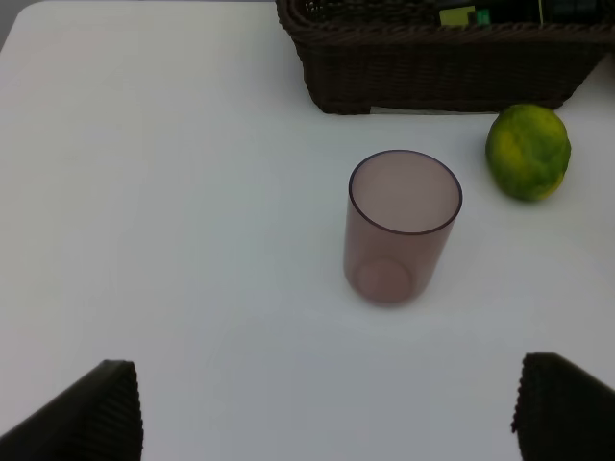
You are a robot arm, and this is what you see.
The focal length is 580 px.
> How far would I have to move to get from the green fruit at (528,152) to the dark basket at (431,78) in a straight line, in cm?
Around 10.7 cm
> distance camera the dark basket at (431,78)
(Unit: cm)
Around 48.7 cm
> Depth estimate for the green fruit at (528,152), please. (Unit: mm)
Around 430 mm
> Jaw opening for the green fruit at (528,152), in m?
Around 0.064 m
